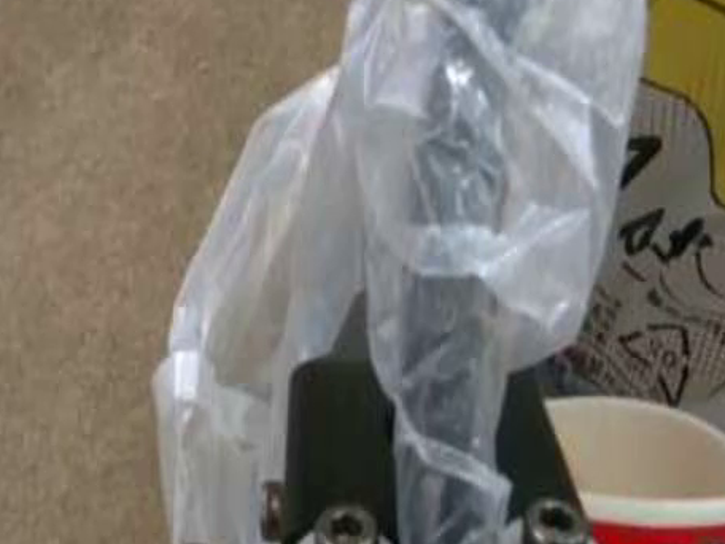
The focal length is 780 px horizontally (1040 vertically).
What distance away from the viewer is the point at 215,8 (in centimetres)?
49.5

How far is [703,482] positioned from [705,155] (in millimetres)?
69

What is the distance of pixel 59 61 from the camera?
0.460m

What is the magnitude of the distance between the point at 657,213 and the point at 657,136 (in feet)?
0.075

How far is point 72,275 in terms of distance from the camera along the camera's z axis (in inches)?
16.08

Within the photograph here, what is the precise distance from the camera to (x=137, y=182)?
0.438 m

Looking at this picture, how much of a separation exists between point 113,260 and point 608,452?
0.933ft

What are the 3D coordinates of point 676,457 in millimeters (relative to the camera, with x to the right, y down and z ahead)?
(89, 40, 221)

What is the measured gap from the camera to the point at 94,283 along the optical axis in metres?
0.409

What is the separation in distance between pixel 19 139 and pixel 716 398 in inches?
14.45

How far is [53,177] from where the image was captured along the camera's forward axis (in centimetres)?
43.0

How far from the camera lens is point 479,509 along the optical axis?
102 millimetres

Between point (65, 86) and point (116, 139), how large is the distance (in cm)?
4.2

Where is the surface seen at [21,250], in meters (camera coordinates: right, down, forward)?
(-0.183, -0.009, 0.409)

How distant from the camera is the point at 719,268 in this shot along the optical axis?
0.243 meters

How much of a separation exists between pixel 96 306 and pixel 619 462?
282 mm

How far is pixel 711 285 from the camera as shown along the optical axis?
24.7 cm

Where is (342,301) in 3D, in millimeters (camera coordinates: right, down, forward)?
(-4, 4, 133)
